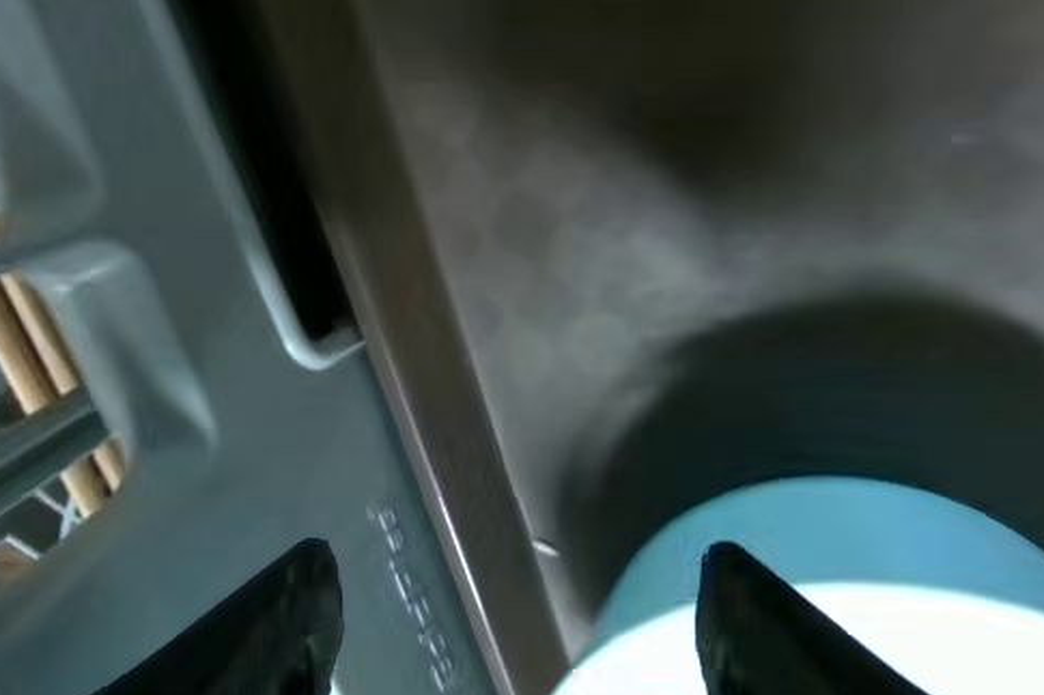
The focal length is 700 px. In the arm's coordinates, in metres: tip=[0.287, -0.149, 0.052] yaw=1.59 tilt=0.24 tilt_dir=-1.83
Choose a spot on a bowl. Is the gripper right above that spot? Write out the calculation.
Bowl: at (892, 571)
Where the gripper would land: (569, 393)
Offset right in the picture ≈ 0.054 m
Offset up in the picture ≈ -0.002 m
Picture right, in the arm's axes = (cos(yaw), sin(yaw)) = (cos(1.59), sin(1.59)) = (-0.019, 1.000)
Picture up, in the arm's axes = (-sin(yaw), cos(yaw)) = (-1.000, -0.019)
Move = offset right · picture right + offset up · picture up = 0.054 · (-0.019, 1.000) + (-0.002) · (-1.000, -0.019) = (0.001, 0.054) m
New position = tip + move = (0.287, -0.149) + (0.001, 0.054) = (0.288, -0.095) m
Length of the move = √(0.001² + 0.054²) = 0.054 m
Lined up (within 0.02 m)? 0.054 ≥ 0.02, so no
